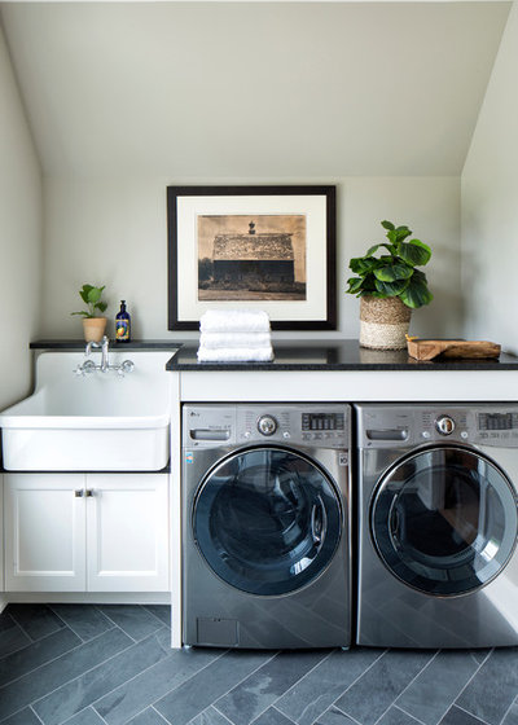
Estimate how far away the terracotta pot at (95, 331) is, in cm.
255.3
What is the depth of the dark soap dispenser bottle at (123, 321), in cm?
258.0
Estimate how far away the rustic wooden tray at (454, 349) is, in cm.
190.0
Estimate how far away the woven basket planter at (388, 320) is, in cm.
221.1
